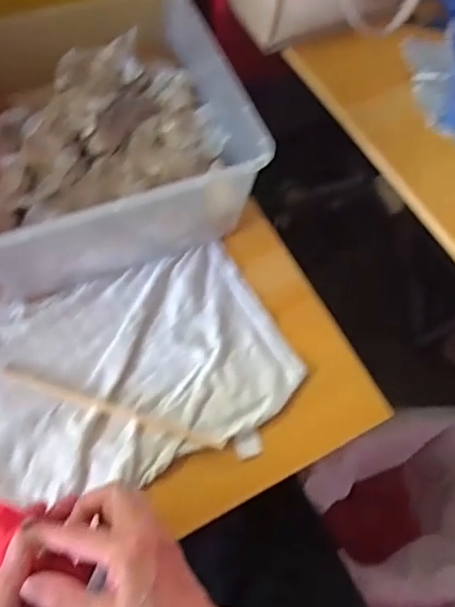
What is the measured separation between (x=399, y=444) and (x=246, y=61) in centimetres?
77.6

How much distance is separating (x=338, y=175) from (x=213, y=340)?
812 millimetres

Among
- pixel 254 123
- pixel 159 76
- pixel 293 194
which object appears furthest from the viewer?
pixel 293 194

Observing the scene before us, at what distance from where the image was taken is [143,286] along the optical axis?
581 millimetres

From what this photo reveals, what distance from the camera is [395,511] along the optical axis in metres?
0.929

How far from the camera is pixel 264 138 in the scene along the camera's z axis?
49.5 centimetres

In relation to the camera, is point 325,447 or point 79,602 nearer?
point 79,602

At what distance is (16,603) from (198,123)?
1.510 ft

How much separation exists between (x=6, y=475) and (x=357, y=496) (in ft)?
2.015

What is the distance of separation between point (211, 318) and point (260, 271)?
75mm

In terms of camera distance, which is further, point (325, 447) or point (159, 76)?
point (159, 76)

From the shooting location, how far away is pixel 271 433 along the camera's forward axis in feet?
1.704

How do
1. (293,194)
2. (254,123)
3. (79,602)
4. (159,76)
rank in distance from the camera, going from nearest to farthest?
(79,602) < (254,123) < (159,76) < (293,194)

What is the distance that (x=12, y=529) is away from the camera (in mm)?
420

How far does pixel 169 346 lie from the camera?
1.816 ft

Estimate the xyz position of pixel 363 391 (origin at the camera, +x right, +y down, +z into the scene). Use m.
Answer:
(0.131, 0.082, 0.541)

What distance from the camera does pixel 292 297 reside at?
0.575 metres

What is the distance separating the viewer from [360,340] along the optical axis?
1.045 m

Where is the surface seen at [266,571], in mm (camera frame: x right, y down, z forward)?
(35, 234, 525)

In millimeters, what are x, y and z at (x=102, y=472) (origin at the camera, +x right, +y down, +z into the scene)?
(-108, 143, 504)

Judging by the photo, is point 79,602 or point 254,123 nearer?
point 79,602

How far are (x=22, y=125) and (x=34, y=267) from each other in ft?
0.612

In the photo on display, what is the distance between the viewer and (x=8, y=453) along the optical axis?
0.513 metres
